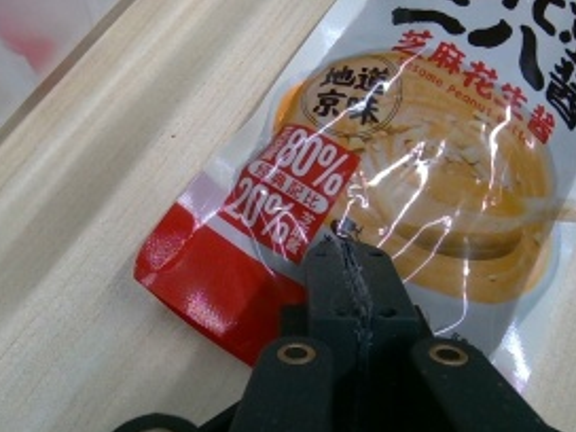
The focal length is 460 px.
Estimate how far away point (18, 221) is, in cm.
10.8
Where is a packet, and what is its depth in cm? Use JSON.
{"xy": [409, 147], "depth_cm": 10.7}
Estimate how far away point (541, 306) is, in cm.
12.1
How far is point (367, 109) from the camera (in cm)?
10.9
